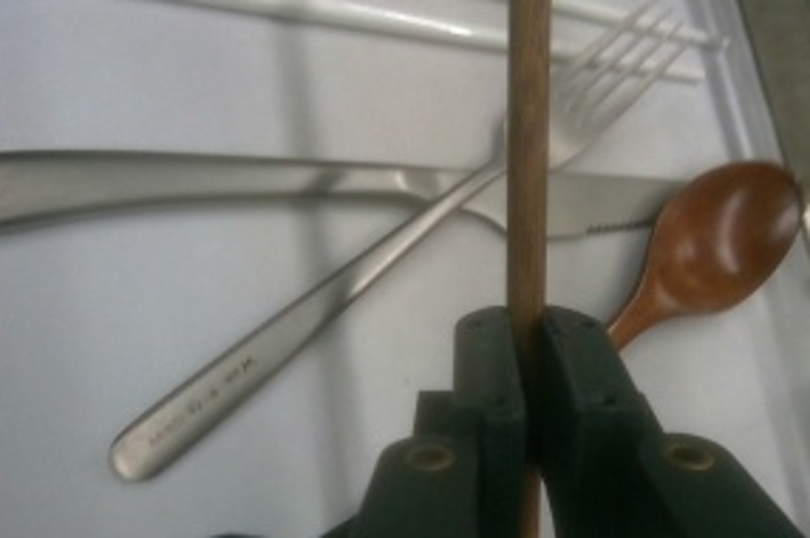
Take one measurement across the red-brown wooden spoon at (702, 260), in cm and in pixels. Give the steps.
Physical size ≈ 3.6 cm
Edges: (661, 219), (741, 299)
Size in pixels = √((741 - 661)² + (299 - 219)²) = 113 px
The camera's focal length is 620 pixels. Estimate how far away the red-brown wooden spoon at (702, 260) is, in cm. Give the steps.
Depth = focal length × physical size / size in pixels = 620 × 3.6 / 113 = 19.8 cm
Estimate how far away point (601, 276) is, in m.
0.193
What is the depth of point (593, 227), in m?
0.193
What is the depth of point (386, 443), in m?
0.162
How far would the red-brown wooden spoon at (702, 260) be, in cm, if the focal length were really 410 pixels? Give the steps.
Depth = focal length × physical size / size in pixels = 410 × 3.6 / 113 = 13.1 cm
